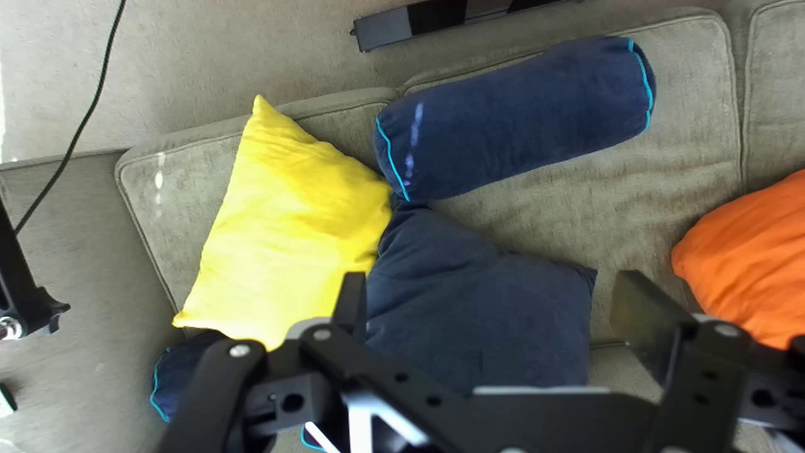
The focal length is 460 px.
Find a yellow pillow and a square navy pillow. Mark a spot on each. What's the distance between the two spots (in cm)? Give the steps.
Yellow pillow: pixel (289, 233), depth ≈ 73.7 cm
Square navy pillow: pixel (484, 308), depth ≈ 67.4 cm
Gap in the image plane ≈ 31.9 cm
Depth gap = 73.7 - 67.4 = 6.3 cm
Total distance = sqrt(gap in the image plane^2 + depth gap^2) = sqrt(31.9^2 + 6.3^2) = 32.5 cm
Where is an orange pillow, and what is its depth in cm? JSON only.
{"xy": [755, 258], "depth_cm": 71.2}
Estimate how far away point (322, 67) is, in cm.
124.1
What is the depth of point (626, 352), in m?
0.853
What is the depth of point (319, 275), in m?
0.737
